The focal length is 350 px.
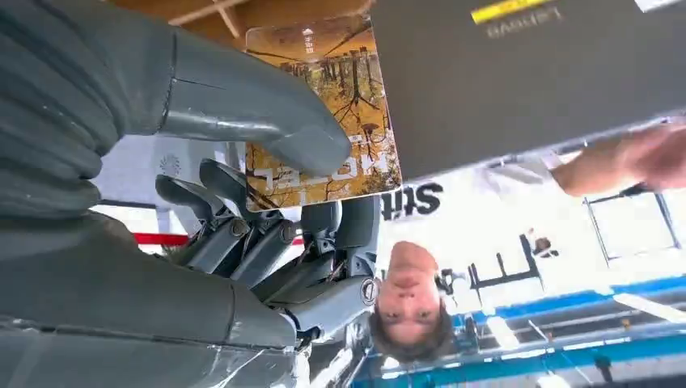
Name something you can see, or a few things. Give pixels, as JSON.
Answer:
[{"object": "card", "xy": [356, 90]}]

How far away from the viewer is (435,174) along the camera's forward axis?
10.65 inches

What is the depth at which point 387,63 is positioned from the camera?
316mm
